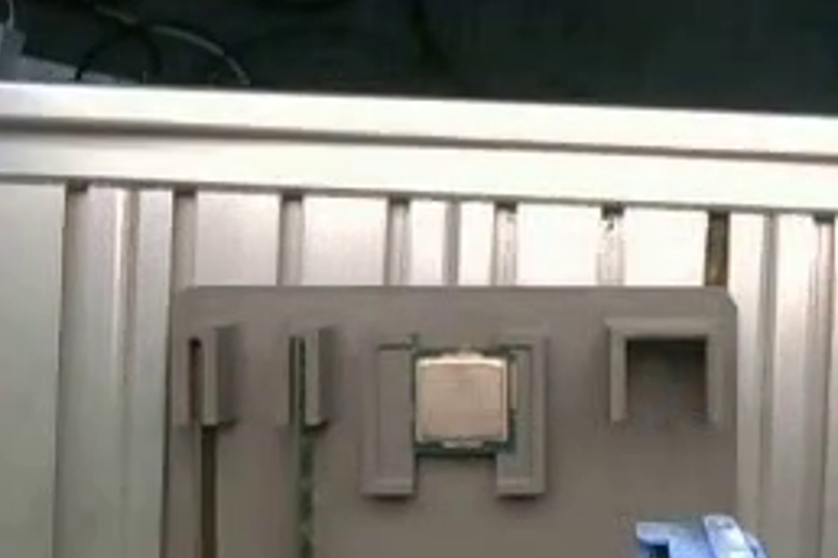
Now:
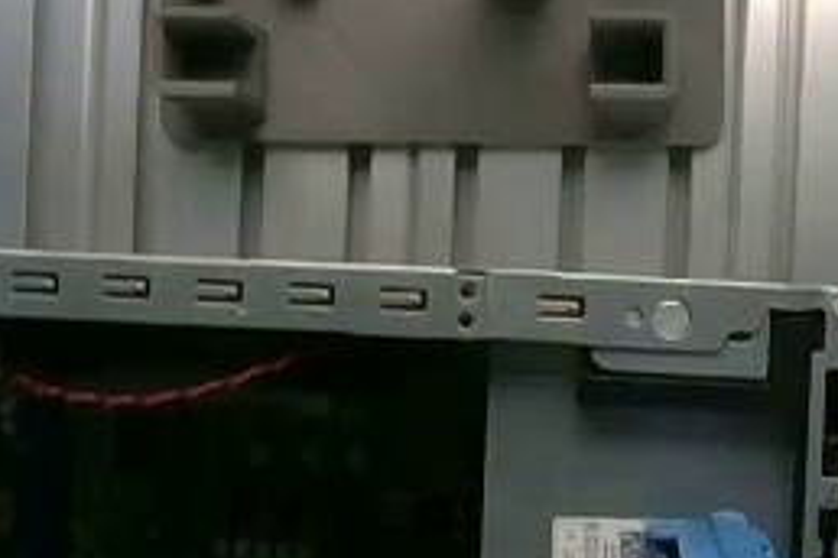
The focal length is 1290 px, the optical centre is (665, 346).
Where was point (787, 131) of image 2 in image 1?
out of view
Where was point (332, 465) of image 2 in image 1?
out of view
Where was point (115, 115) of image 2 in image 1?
out of view
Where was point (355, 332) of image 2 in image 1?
out of view
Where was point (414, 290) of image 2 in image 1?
out of view
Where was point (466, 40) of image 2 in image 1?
out of view
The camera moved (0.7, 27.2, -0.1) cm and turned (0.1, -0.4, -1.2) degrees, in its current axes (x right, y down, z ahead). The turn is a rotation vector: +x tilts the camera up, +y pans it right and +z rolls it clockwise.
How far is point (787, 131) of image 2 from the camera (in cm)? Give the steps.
Same point in image 1: out of view, so can't triangulate
Depth ≈ 48.6 cm
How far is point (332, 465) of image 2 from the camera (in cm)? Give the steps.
Same point in image 1: out of view, so can't triangulate
Depth ≈ 45.9 cm
